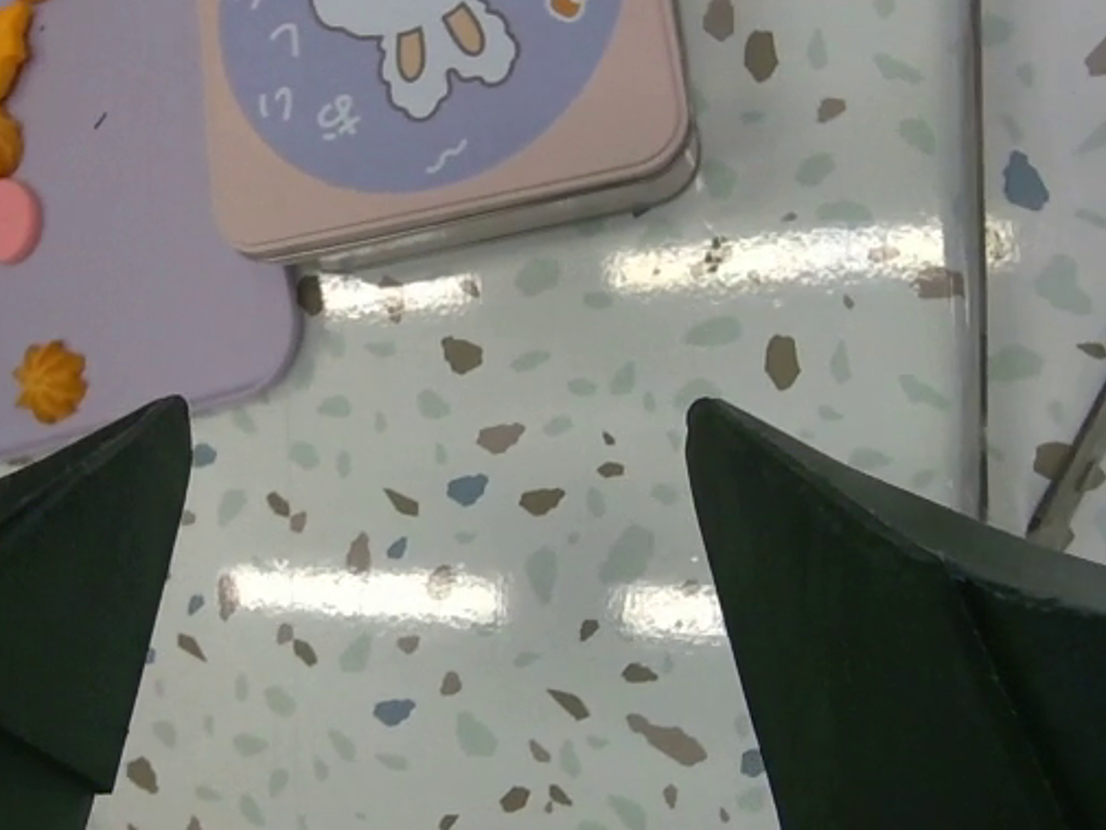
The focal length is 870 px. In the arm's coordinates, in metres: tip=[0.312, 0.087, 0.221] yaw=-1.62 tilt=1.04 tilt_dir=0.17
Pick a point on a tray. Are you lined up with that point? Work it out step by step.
Tray: at (132, 277)
Spot straight below the gripper: (626, 422)
Gap right in the picture ≈ -0.240 m
Gap up in the picture ≈ 0.073 m
Picture right, in the arm's axes = (cos(yaw), sin(yaw)) = (cos(-1.62), sin(-1.62)) = (-0.049, -0.999)
Picture up, in the arm's axes = (-sin(yaw), cos(yaw)) = (0.999, -0.049)
Move = gap right * picture right + gap up * picture up = -0.240 * (-0.049, -0.999) + 0.073 * (0.999, -0.049) = (0.085, 0.236) m
Target = tip + move = (0.312, 0.087) + (0.085, 0.236) = (0.397, 0.323) m
Length of the move = sqrt(0.085^2 + 0.236^2) = 0.251 m
Lined up (within 0.02 m)? 0.251 >= 0.02, so no
